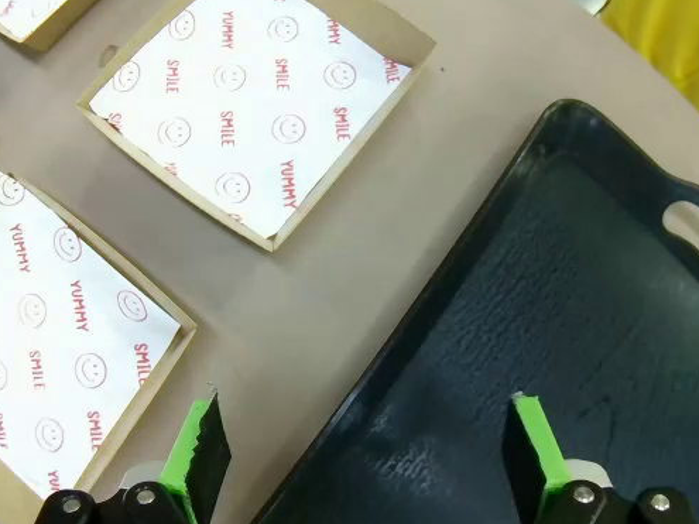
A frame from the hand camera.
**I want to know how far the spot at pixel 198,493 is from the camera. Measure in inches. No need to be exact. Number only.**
4

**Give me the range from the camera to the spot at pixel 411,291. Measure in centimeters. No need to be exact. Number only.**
26

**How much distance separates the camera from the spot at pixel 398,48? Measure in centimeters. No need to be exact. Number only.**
28

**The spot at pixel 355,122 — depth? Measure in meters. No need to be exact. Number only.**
0.27

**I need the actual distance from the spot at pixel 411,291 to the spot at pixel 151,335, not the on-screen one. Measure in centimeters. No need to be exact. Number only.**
13

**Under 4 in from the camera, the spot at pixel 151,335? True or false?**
false

